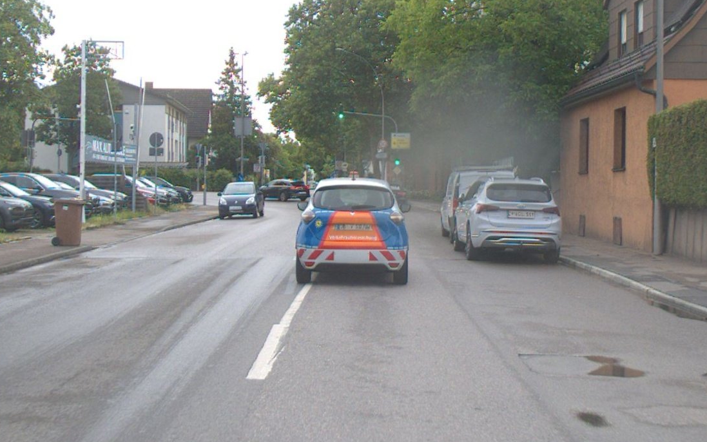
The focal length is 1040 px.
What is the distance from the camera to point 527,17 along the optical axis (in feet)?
98.1

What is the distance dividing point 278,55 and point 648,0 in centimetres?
5085

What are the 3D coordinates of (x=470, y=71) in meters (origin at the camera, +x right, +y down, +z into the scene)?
(3.64, -4.42, 32.02)

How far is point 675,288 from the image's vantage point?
1550 cm

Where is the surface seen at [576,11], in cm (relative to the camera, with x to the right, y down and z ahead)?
(735, -659, 3396)

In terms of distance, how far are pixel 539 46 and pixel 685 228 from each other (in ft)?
38.8

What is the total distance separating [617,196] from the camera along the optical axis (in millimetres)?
25569

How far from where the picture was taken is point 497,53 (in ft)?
104

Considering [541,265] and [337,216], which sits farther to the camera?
[541,265]

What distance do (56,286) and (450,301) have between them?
630cm

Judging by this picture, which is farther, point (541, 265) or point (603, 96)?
point (603, 96)

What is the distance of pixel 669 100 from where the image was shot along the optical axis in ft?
73.4

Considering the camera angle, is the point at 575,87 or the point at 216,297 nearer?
the point at 216,297

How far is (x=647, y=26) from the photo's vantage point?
25.6 meters

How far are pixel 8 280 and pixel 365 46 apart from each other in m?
55.3

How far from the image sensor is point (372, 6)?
233 feet

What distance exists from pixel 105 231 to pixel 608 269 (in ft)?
58.9

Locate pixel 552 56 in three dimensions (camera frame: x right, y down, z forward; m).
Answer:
(6.18, -4.88, 32.08)

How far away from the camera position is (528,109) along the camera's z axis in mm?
31038

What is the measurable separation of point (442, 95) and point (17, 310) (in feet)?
73.4

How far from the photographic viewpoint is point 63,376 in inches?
339

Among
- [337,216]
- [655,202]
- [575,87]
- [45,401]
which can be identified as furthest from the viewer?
[575,87]

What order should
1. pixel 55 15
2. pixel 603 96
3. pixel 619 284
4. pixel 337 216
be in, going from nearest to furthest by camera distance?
pixel 337 216, pixel 619 284, pixel 603 96, pixel 55 15
